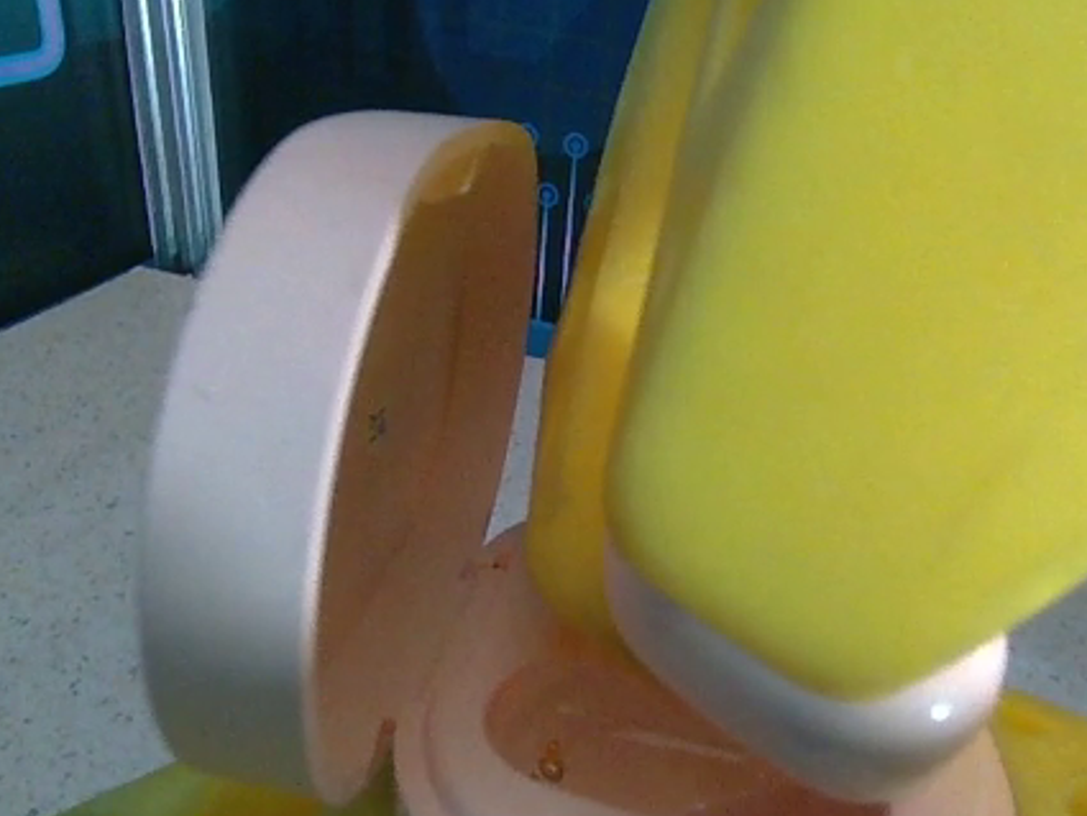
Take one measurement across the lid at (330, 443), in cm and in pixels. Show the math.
True span ~ 3.5 cm
Edges: (246, 780), (412, 117)
Span in pixels = sqrt((412 - 246)**2 + (780 - 117)**2) = 683 px
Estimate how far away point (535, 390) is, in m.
0.638
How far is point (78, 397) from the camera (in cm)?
56.6
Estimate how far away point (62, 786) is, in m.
0.347
